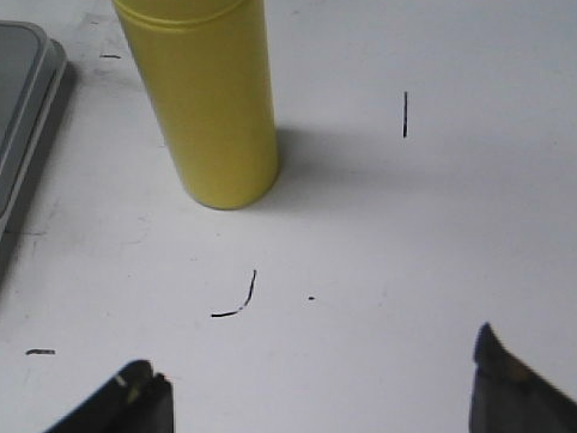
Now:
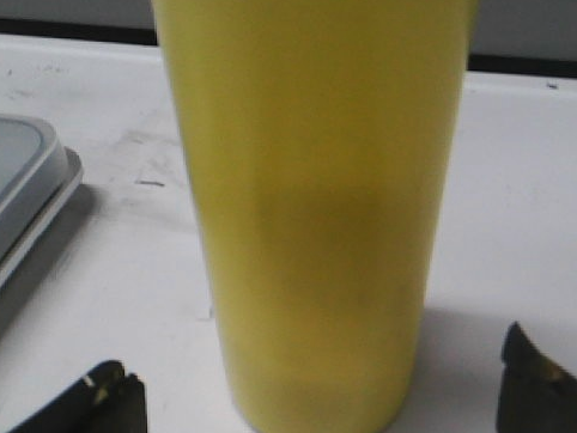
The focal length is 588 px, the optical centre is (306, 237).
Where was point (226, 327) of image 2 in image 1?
[174, 151]
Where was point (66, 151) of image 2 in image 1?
[52, 42]
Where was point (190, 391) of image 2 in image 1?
[160, 186]
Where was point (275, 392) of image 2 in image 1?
[203, 181]
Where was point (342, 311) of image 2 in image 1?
[226, 140]
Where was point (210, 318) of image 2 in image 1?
[164, 146]
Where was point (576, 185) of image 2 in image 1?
[391, 39]
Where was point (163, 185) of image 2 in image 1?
[119, 58]
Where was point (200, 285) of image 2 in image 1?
[156, 126]
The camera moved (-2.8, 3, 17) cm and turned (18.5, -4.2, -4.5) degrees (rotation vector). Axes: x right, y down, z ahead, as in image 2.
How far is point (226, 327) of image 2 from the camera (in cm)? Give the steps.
In image 1: (174, 151)
Lens distortion: small
Without the rotation = (174, 151) rotated by (-18.5, 4.2, 4.5) degrees = (218, 334)
Disparity in x = 218 - 226 = -8 px, too small to triangulate
Estimated depth: about 16.5 cm
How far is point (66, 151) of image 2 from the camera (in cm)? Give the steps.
In image 1: (52, 42)
Lens distortion: small
Without the rotation = (52, 42) rotated by (-18.5, 4.2, 4.5) degrees = (122, 225)
Disparity in y = 225 - 151 = 74 px
Pixels from centre = 225 - 237 = -12 px
Depth = (focal length * move down - pixels from centre * move ahead) / disparity = (588 * 3 - (-12) * 17) / 74 = (1764 - (-204)) / 74 = 1968 / 74 = 26.6 cm
